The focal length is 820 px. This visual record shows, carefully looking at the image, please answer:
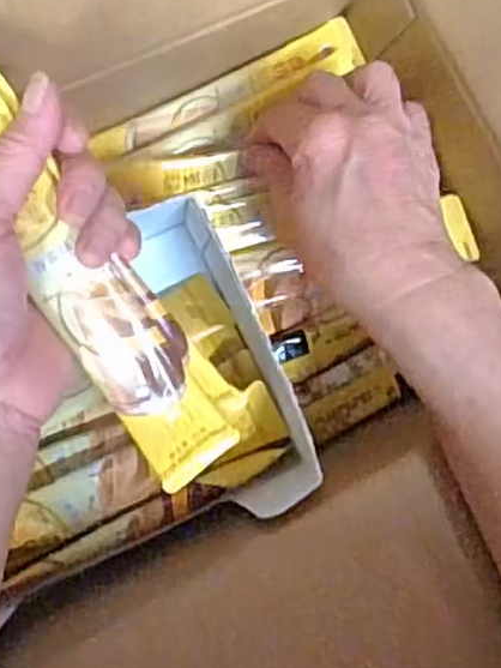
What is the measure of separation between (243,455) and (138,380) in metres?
0.096

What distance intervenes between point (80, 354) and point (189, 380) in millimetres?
45

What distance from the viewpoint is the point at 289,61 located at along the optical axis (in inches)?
17.76

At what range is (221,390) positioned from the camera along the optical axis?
13.17 inches

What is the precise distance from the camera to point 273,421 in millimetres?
393

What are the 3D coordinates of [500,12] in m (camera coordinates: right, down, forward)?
(0.117, -0.151, 0.382)

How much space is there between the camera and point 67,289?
29.7cm

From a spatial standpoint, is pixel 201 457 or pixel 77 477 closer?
pixel 201 457

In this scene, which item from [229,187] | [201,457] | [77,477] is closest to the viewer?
[201,457]

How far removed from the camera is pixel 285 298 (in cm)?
43.6

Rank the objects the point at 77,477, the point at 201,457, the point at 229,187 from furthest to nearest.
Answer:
the point at 229,187, the point at 77,477, the point at 201,457

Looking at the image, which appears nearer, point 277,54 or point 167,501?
point 167,501

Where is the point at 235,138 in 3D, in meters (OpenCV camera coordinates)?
(-0.008, -0.107, 0.440)

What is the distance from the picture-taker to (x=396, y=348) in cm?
34.2

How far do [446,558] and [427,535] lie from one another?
11 millimetres

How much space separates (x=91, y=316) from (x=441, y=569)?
0.589 ft

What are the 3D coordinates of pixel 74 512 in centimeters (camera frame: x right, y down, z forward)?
(-8.1, 8.1, 38.5)

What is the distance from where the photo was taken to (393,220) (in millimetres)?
345

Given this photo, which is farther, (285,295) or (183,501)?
(285,295)

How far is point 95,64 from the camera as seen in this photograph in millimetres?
344

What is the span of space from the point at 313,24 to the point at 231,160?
101 mm

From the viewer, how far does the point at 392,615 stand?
0.358 metres

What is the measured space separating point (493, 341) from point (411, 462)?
2.57 inches
